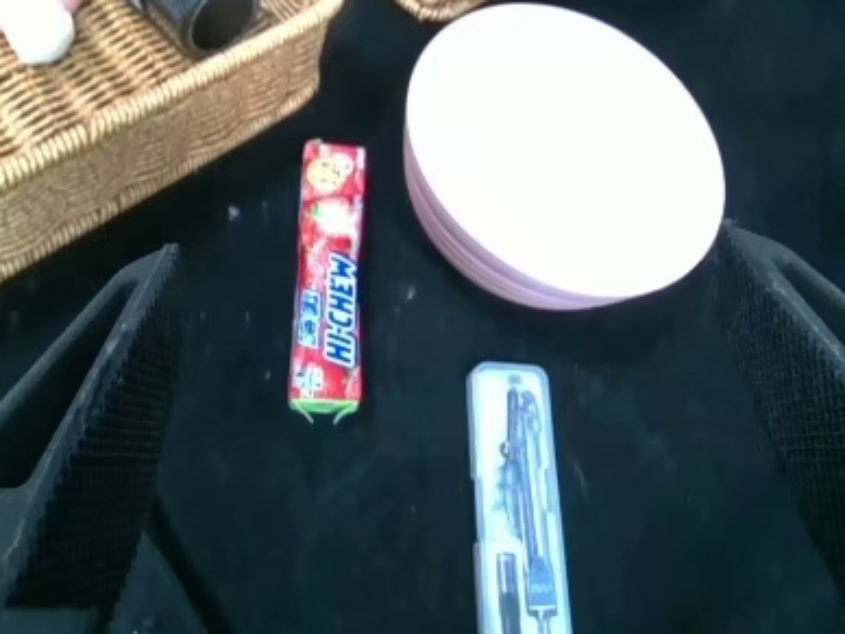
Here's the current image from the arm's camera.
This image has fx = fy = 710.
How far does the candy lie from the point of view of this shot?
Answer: About 11.9 inches
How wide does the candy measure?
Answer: About 1.0 inches
